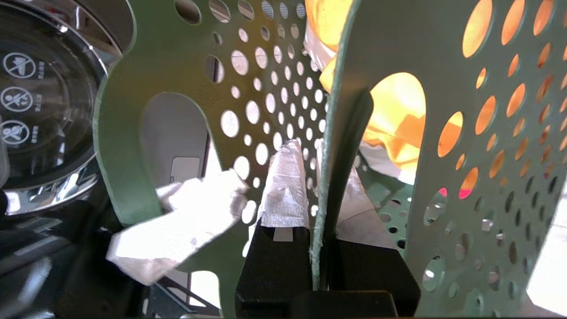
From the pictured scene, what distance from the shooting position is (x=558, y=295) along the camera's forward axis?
55.2 cm

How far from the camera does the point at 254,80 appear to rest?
0.203 metres

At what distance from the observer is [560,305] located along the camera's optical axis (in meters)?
0.551

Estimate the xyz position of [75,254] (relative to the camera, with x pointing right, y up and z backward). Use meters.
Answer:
(-0.107, -0.049, -0.151)

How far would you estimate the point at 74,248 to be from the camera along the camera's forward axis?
0.500 ft

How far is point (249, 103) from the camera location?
201 mm

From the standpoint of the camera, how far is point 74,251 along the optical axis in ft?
0.497

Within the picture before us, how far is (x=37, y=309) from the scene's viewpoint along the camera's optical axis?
0.446ft

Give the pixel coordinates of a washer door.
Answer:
(40,100)

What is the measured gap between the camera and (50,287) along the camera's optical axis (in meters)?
0.140
